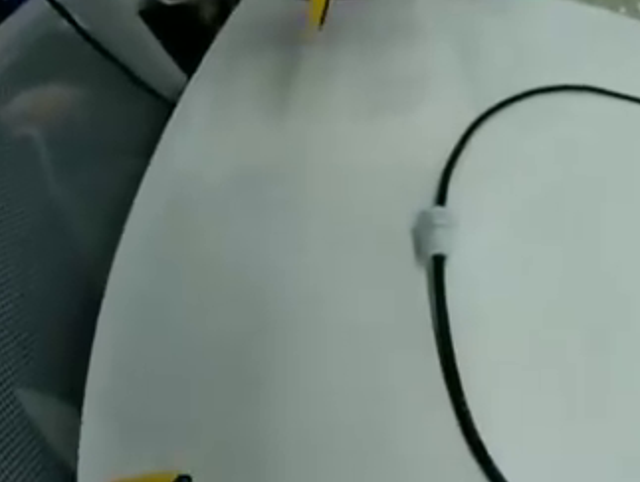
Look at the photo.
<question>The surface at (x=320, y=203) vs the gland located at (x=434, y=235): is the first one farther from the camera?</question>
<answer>Yes.</answer>
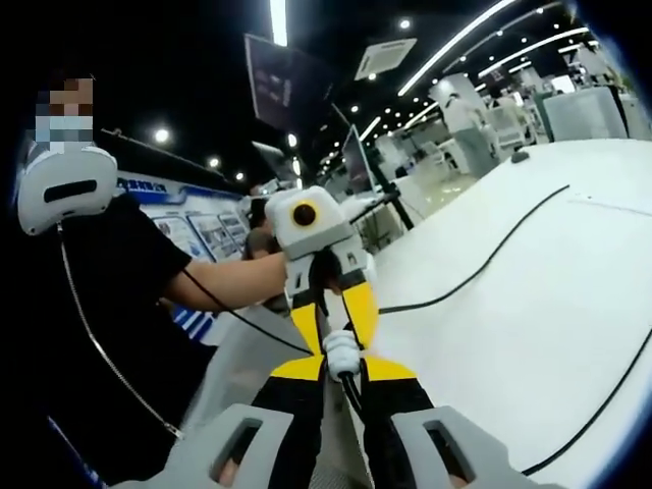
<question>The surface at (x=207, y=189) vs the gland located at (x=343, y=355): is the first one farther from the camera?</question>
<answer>Yes.</answer>
